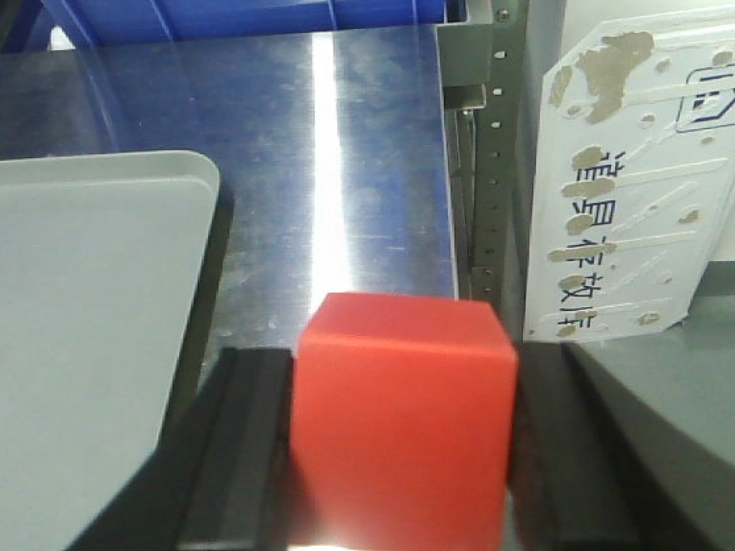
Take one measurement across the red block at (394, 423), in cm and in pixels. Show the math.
True span ≈ 3.2 cm
Opposite edges: (291, 417), (512, 430)
Span in the image = √((512 - 291)² + (430 - 417)²) = 221 px
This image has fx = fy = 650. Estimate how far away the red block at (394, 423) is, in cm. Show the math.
Depth = focal length × true span / span in the image = 650 × 3.2 / 221 = 9.4 cm
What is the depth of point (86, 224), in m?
0.394
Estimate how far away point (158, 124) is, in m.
0.455
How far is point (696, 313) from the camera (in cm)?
122.3
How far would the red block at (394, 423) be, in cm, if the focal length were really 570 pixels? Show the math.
Depth = focal length × true span / span in the image = 570 × 3.2 / 221 = 8.3 cm
